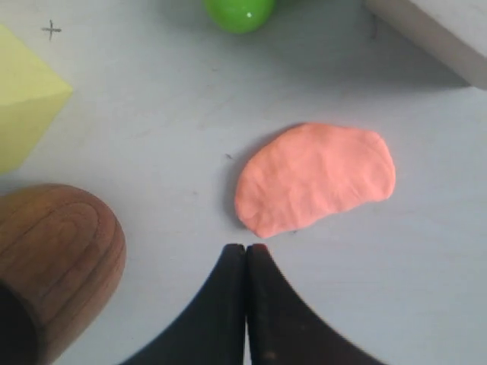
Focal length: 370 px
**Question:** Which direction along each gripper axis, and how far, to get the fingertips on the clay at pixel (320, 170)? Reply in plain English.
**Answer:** Move the gripper 35 mm right, 12 mm up and 60 mm forward.

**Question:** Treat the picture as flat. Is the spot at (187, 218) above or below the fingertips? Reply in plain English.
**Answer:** In the picture, the spot at (187, 218) is above the fingertips.

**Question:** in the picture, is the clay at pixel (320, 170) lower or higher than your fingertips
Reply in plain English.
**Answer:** The clay at pixel (320, 170) is higher in the picture.

